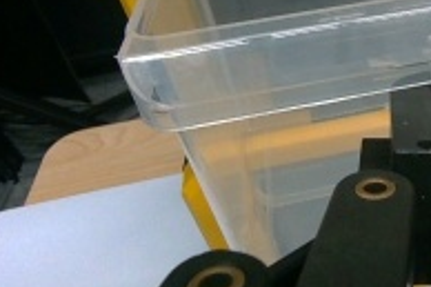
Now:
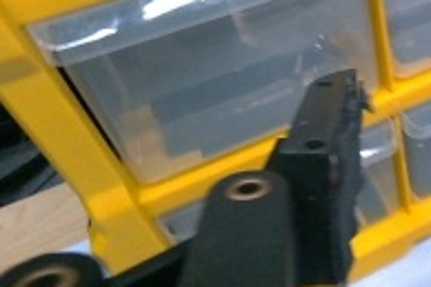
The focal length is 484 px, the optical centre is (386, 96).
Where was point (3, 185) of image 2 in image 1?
[110, 104]
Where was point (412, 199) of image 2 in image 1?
out of view
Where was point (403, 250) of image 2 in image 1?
out of view
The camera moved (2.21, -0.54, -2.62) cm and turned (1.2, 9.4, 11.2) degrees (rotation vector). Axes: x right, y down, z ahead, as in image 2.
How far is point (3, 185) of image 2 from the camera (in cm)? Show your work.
In image 1: (110, 104)
Lens distortion: too large to triangulate
Depth by eye: about 111.1 cm
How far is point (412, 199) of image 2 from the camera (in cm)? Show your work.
In image 1: out of view, so can't triangulate
Depth by eye: about 29.0 cm
